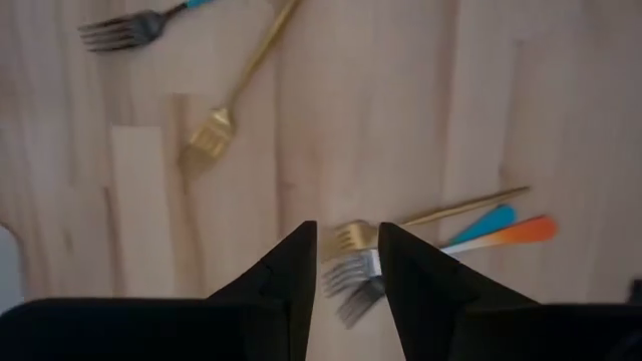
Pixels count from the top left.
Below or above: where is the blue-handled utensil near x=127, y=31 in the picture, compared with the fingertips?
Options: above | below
above
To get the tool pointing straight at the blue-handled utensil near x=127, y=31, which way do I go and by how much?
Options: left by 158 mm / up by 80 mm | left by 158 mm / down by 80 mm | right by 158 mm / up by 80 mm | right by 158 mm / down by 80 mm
left by 158 mm / up by 80 mm
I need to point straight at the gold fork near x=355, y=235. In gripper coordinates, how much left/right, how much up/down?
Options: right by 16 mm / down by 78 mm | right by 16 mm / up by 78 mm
right by 16 mm / down by 78 mm
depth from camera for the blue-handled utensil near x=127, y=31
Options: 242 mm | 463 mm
242 mm
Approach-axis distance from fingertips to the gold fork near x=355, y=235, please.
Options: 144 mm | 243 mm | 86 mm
144 mm
